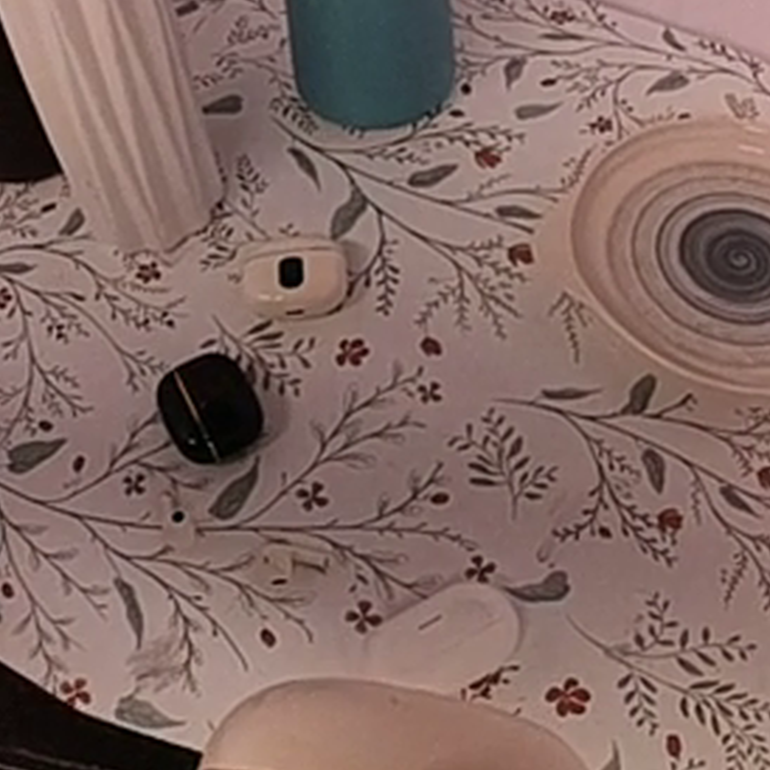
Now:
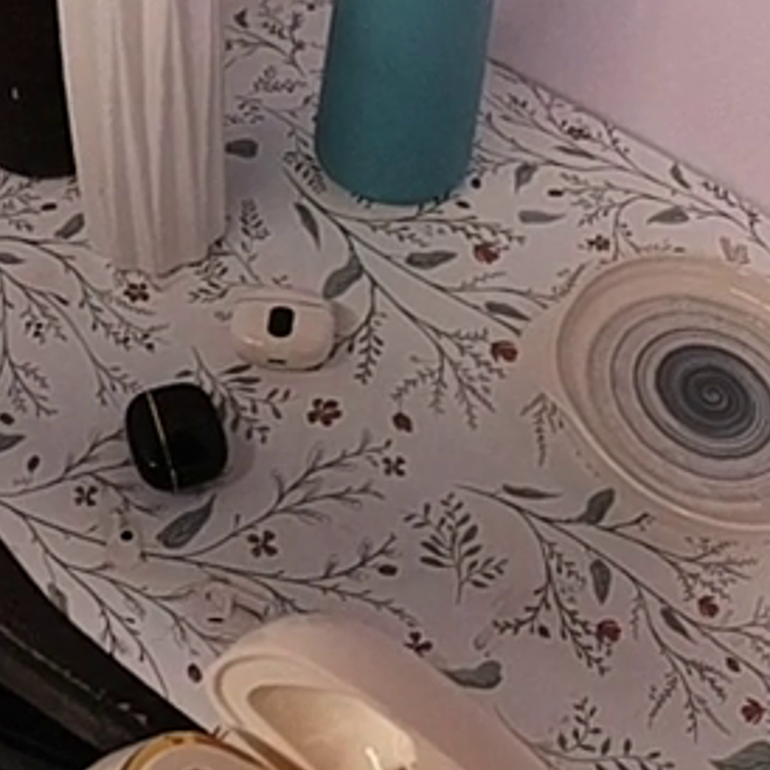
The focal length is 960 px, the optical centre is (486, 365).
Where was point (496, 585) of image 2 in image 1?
[549, 494]
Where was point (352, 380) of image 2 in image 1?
[374, 314]
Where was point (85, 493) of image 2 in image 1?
[133, 482]
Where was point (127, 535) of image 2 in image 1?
[179, 515]
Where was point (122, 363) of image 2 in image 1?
[146, 346]
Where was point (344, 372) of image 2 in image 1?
[365, 308]
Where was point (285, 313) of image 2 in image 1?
[294, 262]
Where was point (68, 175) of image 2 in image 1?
[59, 173]
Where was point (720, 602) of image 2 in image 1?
out of view
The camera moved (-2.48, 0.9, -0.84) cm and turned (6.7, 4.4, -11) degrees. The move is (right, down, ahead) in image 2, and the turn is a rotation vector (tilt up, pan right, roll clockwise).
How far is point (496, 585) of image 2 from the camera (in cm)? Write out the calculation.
In image 1: (549, 494)
Lens distortion: small
With the camera's turn undone = (549, 494) rotated by (-6.7, -4.4, 11) degrees = (439, 613)
Shift in x = 439 - 496 = -57 px
Pixels from centre = 439 - 486 = -47 px
Depth = (focal length * move right - pixels from centre * move ahead) / shift = (960 * (-2.48) - (-47) * (-0.84)) / (-57) = (-2380.8 - 39.48) / (-57) = -2420.28 / (-57) = 42.5 cm
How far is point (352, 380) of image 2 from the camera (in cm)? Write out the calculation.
In image 1: (374, 314)
Lens distortion: small
With the camera's turn undone = (374, 314) rotated by (-6.7, -4.4, 11) degrees = (300, 398)
Shift in x = 300 - 352 = -52 px
Pixels from centre = 300 - 486 = -186 px
Depth = (focal length * move right - pixels from centre * move ahead) / shift = (960 * (-2.48) - (-186) * (-0.84)) / (-52) = (-2380.8 - 156.24) / (-52) = -2537.04 / (-52) = 48.8 cm
